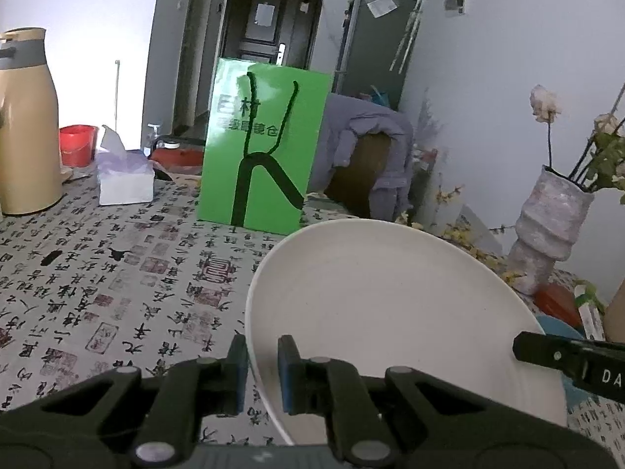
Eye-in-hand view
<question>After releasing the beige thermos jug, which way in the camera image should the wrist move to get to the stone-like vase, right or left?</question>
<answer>right</answer>
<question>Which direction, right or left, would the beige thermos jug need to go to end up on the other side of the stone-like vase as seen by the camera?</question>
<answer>right</answer>
